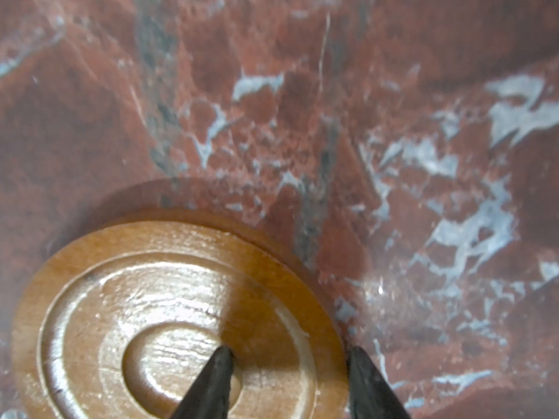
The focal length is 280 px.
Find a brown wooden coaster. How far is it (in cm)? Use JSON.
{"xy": [152, 291], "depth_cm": 8.4}
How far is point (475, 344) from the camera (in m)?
0.099
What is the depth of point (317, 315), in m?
0.085
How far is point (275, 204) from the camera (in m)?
0.086
